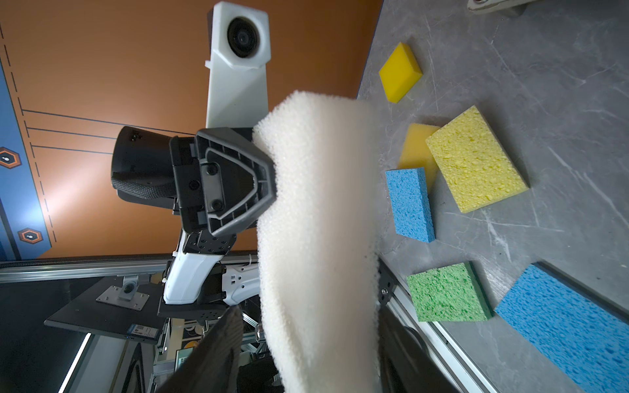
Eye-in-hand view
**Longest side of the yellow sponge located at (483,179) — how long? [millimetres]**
It's 120 millimeters long.

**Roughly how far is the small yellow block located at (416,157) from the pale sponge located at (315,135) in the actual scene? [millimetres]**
About 377 millimeters.

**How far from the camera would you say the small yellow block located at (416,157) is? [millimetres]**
The camera is 393 millimeters from the small yellow block located at (416,157).

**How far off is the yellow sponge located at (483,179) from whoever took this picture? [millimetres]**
I'd say 296 millimeters.

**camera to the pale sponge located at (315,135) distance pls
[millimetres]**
That's 70 millimeters.

